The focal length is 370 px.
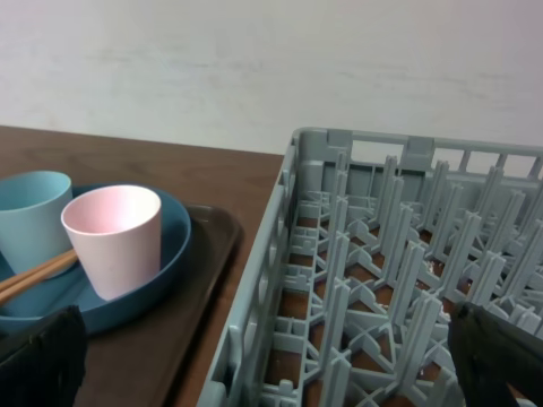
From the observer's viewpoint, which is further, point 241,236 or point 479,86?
point 479,86

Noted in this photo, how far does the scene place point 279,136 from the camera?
61.4 centimetres

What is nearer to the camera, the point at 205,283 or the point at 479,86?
the point at 205,283

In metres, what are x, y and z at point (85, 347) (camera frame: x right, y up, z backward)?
(-0.050, -0.038, -0.095)

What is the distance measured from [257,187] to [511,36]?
1.286 feet

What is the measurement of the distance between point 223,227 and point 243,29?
31.2 cm

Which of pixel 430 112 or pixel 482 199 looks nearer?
pixel 482 199

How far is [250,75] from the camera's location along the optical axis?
57.6 cm

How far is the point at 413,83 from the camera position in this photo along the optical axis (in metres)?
0.537

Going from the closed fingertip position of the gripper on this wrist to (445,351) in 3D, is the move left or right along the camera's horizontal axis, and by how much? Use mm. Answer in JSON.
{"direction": "right", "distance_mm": 130}

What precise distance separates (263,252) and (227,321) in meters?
0.058

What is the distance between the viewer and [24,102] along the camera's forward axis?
0.678 metres

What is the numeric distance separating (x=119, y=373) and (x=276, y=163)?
1.320 ft

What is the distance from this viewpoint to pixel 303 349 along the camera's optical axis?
27.8 cm

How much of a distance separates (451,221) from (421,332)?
19.3 cm

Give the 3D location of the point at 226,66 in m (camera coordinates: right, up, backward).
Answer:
(-0.071, 0.217, -0.576)

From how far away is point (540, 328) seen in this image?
11.05 inches

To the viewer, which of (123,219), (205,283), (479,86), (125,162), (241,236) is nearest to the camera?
(123,219)

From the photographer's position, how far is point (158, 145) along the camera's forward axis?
649 mm

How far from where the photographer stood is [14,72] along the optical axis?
652mm

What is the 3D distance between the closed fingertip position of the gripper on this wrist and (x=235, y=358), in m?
0.102

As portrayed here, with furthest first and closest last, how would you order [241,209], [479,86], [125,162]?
1. [125,162]
2. [479,86]
3. [241,209]

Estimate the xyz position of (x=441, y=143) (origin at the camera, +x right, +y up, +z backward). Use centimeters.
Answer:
(19.7, 7.0, -43.1)

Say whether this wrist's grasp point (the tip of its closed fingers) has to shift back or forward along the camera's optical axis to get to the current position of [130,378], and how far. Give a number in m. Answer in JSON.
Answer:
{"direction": "forward", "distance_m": 0.167}

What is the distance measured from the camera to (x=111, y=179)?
0.530 metres

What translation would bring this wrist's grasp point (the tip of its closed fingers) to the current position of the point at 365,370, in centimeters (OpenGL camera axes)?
(7.2, -8.8, -17.6)

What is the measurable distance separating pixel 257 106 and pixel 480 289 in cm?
43.0
